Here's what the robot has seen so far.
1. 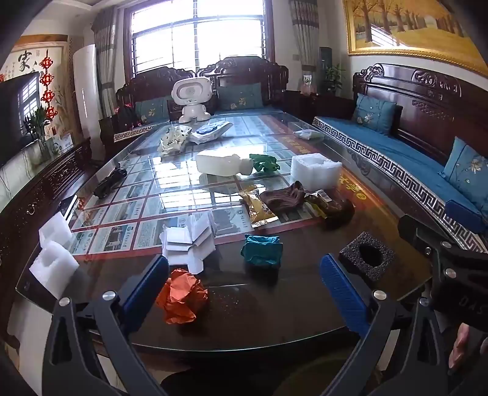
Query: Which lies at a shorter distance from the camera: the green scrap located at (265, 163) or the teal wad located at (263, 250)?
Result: The teal wad.
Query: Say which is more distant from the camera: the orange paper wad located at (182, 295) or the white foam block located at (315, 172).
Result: The white foam block.
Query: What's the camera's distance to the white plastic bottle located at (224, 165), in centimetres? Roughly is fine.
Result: 42 cm.
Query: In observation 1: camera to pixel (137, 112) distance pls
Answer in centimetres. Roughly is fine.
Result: 182 cm.
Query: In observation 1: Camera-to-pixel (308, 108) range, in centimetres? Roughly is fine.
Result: 161 cm.
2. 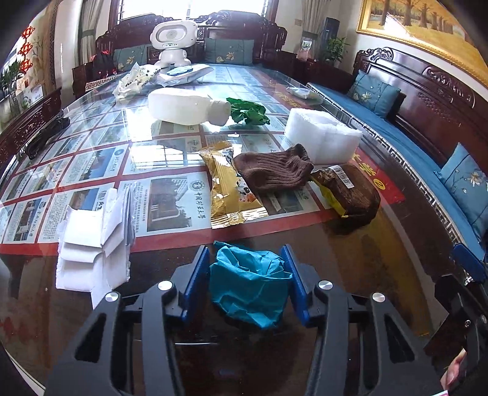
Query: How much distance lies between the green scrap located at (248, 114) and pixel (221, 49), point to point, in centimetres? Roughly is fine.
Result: 189 cm.
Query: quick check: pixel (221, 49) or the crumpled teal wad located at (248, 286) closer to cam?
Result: The crumpled teal wad located at (248, 286).
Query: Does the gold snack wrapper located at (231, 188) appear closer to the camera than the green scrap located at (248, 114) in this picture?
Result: Yes.
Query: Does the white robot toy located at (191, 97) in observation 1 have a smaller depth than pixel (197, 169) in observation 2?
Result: No.
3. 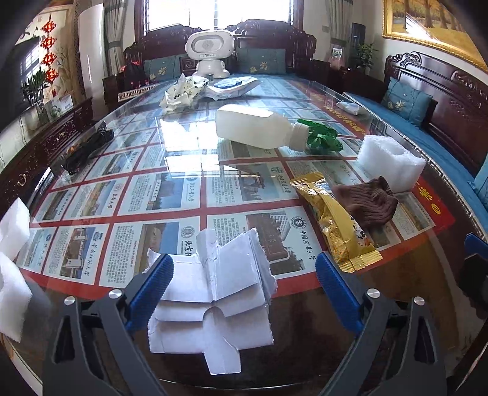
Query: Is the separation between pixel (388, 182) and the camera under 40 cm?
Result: Yes.
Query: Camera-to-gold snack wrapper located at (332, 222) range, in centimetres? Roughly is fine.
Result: 14 cm.
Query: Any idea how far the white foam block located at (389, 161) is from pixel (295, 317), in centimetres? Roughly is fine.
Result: 22 cm.
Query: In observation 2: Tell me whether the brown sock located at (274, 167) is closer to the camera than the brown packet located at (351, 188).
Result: No.
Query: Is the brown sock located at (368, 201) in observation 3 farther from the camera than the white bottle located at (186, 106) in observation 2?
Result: No.
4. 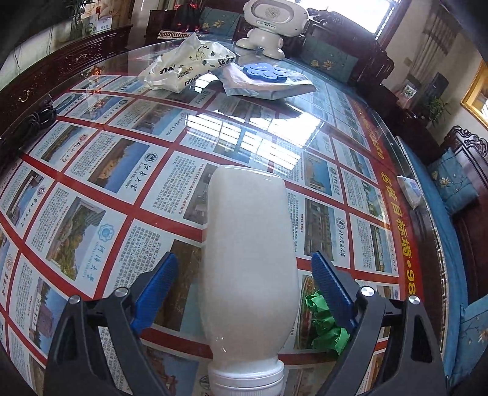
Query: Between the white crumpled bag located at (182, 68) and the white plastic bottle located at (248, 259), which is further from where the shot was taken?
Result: The white crumpled bag.
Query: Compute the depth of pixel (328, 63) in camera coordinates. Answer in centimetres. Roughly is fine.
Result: 119 cm.
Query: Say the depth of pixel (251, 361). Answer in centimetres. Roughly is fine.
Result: 7 cm.
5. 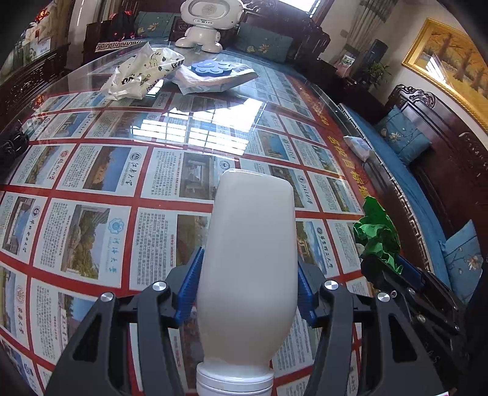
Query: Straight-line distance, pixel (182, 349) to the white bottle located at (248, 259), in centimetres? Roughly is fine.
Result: 9 cm.
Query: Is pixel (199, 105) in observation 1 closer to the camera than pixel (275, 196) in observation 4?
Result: No.
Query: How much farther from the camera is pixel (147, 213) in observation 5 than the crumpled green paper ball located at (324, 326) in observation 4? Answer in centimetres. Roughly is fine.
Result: 4 cm.
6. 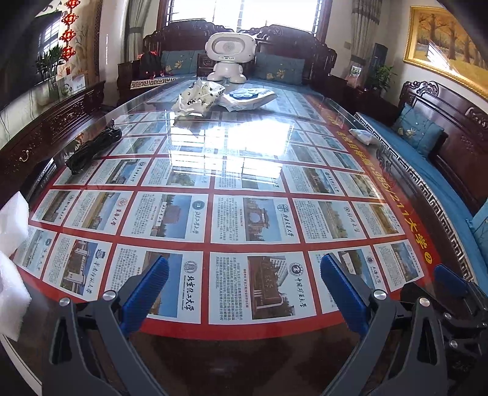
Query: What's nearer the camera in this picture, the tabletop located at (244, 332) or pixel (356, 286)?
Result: Pixel (356, 286).
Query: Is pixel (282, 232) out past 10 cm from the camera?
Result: Yes.
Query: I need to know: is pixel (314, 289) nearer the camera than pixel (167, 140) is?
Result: Yes.
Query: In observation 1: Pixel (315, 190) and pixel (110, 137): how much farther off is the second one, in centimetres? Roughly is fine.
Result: 118 cm.
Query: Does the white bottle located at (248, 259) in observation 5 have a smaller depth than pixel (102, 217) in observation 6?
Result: Yes.
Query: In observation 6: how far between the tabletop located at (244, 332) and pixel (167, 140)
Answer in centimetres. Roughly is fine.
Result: 33 cm.
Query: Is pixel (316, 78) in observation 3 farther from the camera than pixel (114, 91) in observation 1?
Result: No.
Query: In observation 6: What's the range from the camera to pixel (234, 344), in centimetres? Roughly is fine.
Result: 12 cm.
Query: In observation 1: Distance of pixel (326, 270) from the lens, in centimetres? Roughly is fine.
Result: 10 cm.
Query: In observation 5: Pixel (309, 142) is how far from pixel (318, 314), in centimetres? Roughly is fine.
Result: 32 cm.
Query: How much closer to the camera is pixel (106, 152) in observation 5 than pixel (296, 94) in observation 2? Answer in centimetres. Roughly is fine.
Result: 33 cm.
